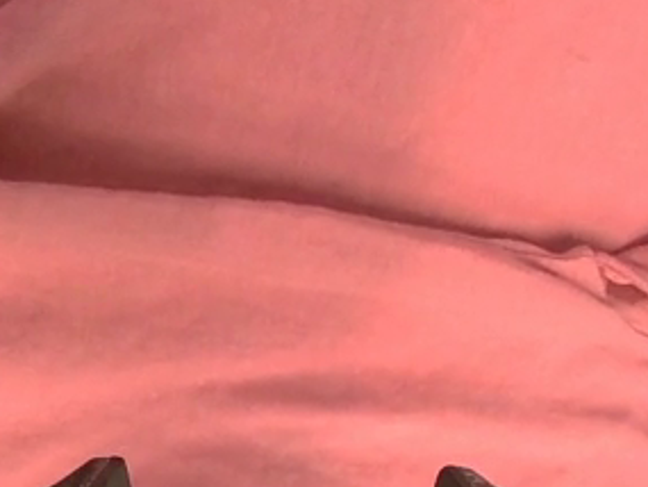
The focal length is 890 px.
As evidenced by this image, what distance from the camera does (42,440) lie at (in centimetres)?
22.5

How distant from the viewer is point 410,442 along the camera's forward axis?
0.272 meters

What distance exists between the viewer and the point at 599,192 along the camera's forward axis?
0.278m

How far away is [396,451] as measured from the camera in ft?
0.888

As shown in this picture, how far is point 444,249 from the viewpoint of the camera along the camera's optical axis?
0.253 metres

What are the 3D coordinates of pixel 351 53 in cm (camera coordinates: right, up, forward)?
(0.7, 4.7, 23.2)

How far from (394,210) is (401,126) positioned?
0.91 inches

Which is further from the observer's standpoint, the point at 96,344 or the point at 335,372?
the point at 335,372

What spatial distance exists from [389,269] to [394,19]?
6.5cm

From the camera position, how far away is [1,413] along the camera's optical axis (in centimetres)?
21.6

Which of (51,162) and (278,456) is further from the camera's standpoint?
(278,456)

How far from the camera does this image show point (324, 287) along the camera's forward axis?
0.245 m

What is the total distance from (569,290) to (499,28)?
8.2 cm

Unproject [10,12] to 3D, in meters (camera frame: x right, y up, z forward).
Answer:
(-0.065, 0.047, 0.187)

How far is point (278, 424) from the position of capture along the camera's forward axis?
0.830 feet

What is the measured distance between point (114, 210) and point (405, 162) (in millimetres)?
82

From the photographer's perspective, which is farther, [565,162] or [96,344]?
[565,162]

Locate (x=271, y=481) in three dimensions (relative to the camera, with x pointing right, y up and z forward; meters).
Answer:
(-0.015, -0.070, 0.256)

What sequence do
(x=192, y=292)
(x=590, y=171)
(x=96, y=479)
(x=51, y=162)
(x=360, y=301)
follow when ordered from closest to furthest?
1. (x=96, y=479)
2. (x=51, y=162)
3. (x=192, y=292)
4. (x=360, y=301)
5. (x=590, y=171)

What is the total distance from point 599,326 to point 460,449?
0.060 metres

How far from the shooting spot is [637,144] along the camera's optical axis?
10.95 inches

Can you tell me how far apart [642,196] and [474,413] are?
8.6 cm

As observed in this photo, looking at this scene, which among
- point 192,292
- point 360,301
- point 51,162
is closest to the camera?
point 51,162
